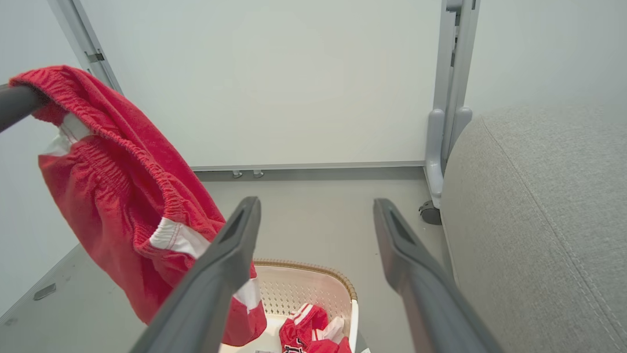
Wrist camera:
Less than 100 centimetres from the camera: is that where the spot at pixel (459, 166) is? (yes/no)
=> Yes.
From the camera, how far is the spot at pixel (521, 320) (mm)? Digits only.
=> 263
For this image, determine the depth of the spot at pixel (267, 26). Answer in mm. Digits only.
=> 724
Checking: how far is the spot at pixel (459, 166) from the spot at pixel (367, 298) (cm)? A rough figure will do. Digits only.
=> 32
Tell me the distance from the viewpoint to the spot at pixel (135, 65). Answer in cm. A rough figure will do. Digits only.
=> 84
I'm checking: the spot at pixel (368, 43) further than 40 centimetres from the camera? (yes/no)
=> Yes.
